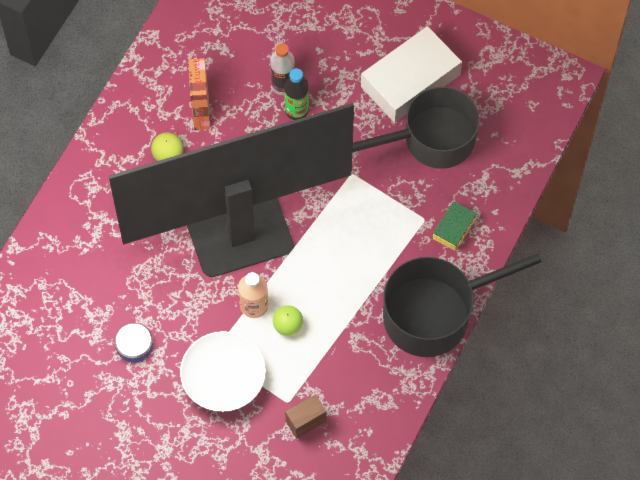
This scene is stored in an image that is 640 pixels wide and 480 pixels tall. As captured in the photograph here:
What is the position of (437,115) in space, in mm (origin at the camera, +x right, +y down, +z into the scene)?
(279, -296, 4743)

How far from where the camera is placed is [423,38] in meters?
4.76

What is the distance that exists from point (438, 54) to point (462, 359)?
1082 millimetres

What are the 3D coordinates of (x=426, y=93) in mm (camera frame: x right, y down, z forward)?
(250, -343, 4678)

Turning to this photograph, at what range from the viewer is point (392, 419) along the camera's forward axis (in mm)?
4432

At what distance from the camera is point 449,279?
4.53 metres

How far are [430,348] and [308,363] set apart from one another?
27.8 centimetres

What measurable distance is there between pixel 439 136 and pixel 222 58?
0.56 metres

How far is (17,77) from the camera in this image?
19.210 feet

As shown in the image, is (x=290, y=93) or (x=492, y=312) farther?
(x=492, y=312)

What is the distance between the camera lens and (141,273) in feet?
15.02

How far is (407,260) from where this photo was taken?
15.065ft

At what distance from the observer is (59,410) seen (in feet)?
14.56

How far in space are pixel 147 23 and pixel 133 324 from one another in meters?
0.80

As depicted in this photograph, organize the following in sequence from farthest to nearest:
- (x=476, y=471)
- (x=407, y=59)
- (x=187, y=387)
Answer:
(x=476, y=471) > (x=407, y=59) > (x=187, y=387)

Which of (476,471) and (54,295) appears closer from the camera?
(54,295)

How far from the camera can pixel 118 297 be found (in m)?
4.55
